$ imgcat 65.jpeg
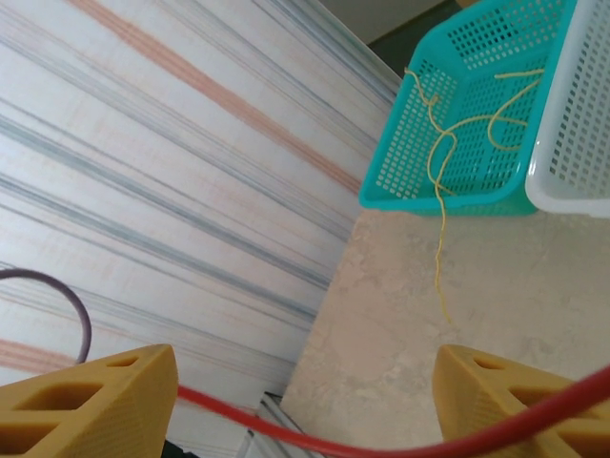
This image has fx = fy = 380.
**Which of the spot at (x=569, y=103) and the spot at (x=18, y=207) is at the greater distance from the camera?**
The spot at (x=18, y=207).

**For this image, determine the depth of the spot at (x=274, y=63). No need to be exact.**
73 cm.

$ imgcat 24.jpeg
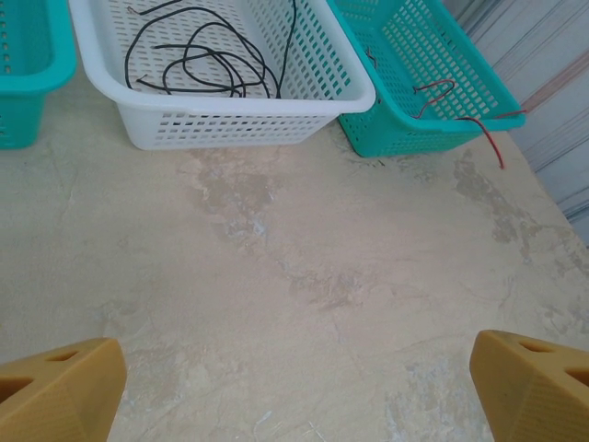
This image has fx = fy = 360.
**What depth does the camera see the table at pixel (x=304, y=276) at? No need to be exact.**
35 cm.

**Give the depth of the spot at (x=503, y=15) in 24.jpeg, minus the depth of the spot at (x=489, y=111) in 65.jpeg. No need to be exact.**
14 cm.

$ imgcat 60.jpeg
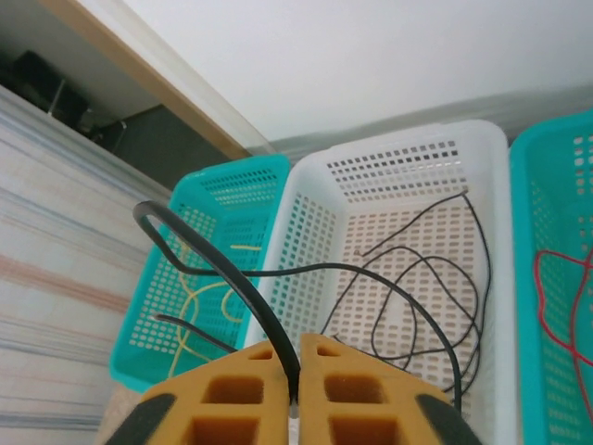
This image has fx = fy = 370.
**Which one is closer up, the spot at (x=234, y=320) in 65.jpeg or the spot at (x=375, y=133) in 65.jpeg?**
The spot at (x=234, y=320) in 65.jpeg.

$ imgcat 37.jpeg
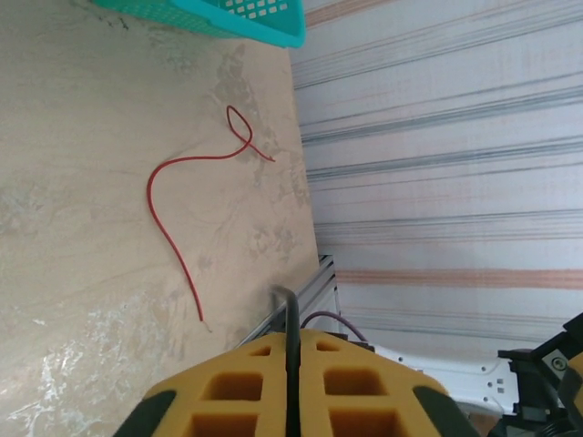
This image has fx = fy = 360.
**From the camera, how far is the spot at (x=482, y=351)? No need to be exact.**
69 cm.

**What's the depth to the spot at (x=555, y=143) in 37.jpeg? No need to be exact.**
56 cm.

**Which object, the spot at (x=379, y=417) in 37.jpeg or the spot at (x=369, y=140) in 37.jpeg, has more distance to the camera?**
The spot at (x=369, y=140) in 37.jpeg.

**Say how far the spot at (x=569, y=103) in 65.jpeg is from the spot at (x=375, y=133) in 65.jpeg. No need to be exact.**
50 cm.

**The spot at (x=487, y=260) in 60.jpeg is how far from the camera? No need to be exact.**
39 cm.

